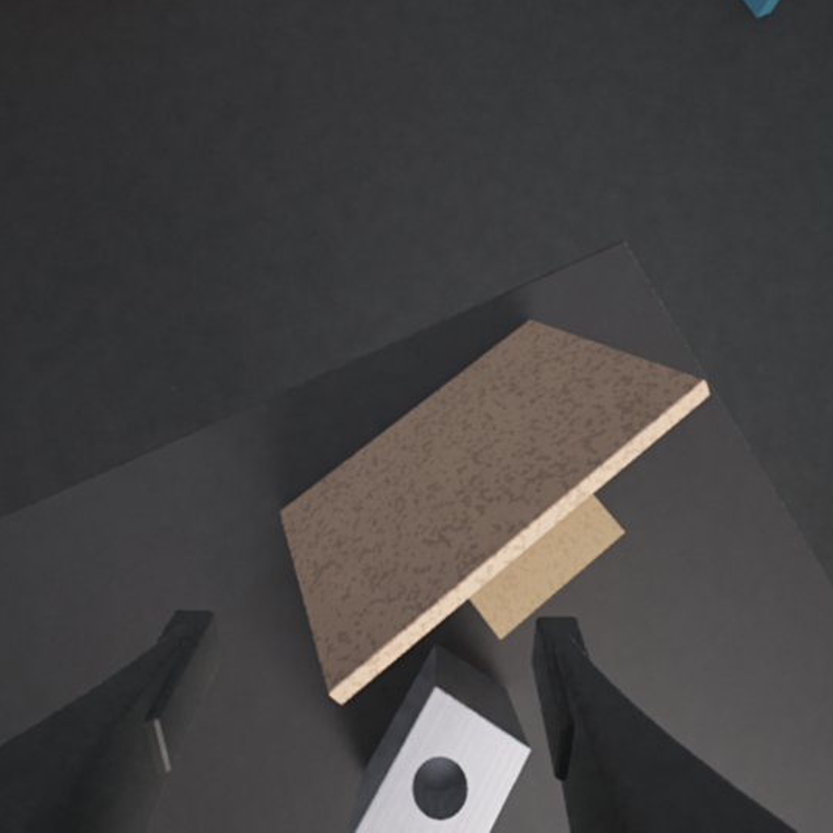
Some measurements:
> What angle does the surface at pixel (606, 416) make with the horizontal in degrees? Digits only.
50
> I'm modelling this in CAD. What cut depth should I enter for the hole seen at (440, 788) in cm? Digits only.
2.1
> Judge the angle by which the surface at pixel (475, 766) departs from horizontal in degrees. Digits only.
0
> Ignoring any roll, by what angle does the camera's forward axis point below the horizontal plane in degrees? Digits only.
79
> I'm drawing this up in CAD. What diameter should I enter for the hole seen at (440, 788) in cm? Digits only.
2.1
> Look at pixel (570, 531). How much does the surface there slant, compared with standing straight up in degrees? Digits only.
90
